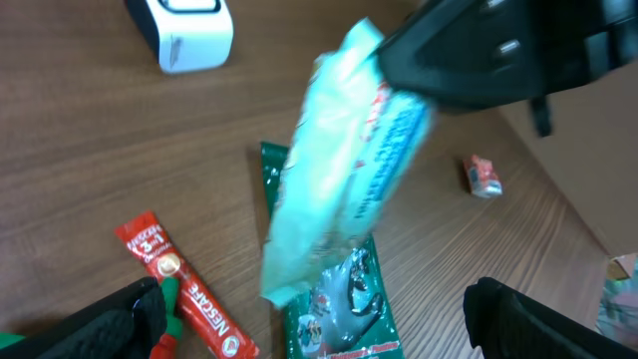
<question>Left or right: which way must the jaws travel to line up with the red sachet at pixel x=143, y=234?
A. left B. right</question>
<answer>A</answer>
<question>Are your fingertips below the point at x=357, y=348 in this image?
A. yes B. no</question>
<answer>B</answer>
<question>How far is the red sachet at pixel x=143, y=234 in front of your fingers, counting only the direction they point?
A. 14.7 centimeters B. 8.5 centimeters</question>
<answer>A</answer>
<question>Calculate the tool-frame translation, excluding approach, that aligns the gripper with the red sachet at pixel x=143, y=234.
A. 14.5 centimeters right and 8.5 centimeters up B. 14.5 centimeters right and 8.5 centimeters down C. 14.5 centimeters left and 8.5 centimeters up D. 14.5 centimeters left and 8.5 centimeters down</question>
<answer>D</answer>
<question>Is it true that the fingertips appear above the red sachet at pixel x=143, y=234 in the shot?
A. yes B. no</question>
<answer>B</answer>
